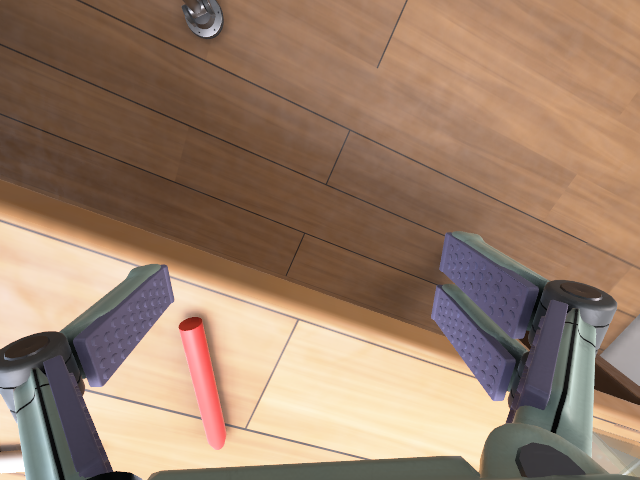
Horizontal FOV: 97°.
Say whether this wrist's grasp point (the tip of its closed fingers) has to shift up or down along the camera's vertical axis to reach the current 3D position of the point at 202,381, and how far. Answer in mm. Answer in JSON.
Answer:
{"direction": "down", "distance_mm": 90}

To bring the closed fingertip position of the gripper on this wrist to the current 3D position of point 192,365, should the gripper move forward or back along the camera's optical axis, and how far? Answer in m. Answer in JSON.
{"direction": "forward", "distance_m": 0.081}

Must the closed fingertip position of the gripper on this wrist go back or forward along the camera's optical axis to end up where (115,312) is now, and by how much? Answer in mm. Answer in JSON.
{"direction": "back", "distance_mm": 39}

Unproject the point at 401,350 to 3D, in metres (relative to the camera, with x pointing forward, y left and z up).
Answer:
(0.234, -0.067, -0.091)

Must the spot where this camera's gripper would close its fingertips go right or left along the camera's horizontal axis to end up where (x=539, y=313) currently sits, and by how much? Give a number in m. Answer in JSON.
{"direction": "right", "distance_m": 0.068}

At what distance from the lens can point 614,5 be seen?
77.9cm

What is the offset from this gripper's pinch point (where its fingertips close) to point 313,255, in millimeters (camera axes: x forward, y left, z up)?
(880, 17, -37)

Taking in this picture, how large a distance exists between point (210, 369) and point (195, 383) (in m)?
0.014

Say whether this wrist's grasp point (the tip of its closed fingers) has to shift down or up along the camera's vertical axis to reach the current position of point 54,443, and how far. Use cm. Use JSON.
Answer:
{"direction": "down", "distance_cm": 2.0}

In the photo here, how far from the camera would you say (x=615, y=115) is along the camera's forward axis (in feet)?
2.896

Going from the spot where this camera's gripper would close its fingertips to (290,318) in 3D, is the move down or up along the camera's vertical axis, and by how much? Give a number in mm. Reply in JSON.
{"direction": "down", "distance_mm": 42}

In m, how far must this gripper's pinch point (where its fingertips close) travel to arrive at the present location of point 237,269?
0.114

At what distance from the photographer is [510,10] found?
772 mm

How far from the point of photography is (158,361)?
0.227 m

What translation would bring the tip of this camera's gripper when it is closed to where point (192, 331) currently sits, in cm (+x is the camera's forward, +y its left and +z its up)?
(7.1, 8.4, -4.7)

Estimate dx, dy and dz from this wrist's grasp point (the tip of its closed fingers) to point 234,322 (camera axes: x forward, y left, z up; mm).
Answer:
(87, 59, -45)

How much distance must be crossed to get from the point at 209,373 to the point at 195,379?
0.010m

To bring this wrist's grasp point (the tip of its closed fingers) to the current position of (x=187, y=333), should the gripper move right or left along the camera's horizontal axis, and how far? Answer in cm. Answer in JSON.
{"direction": "left", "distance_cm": 8.7}

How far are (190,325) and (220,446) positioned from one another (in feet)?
0.411

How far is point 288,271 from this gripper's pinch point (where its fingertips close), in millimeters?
910
